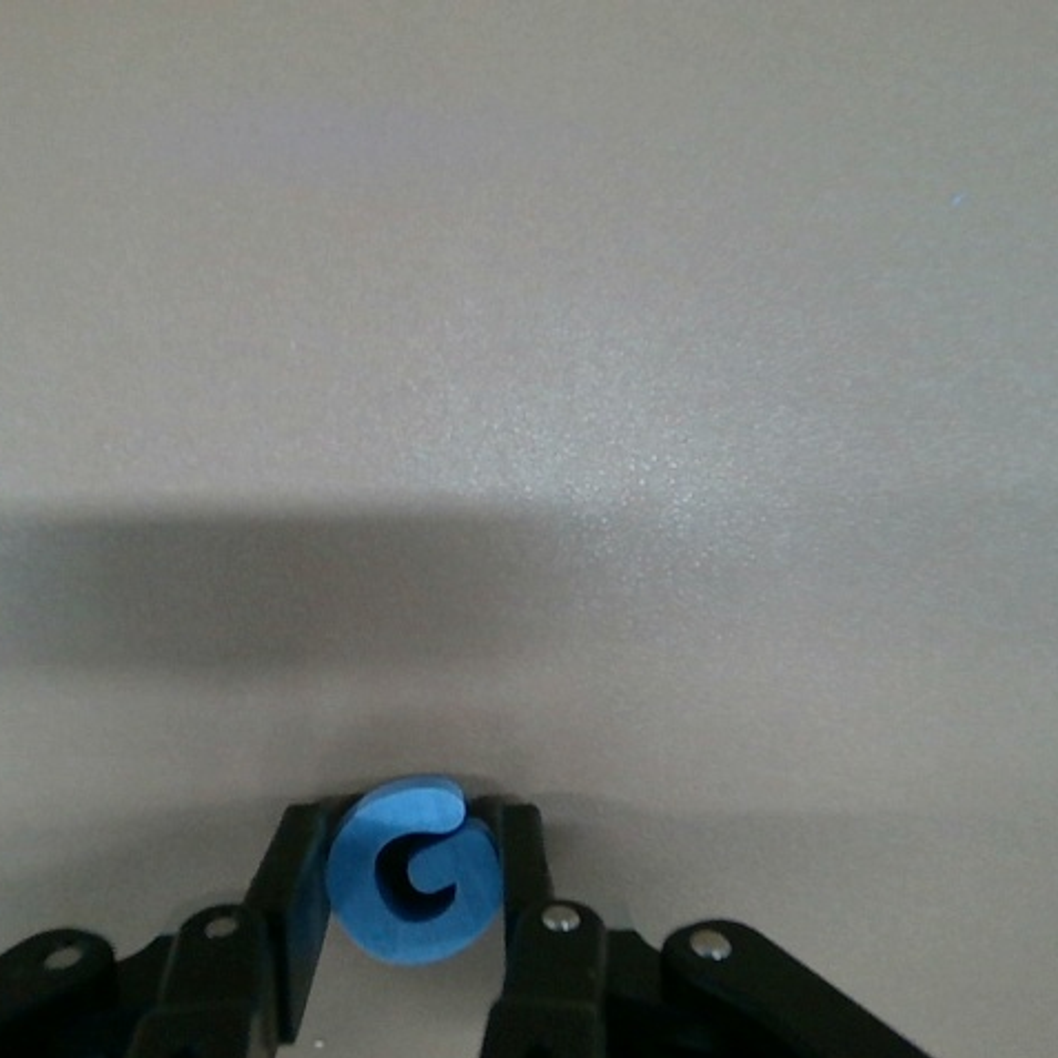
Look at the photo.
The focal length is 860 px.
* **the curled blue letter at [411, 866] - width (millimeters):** 29
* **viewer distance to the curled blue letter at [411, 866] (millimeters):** 151
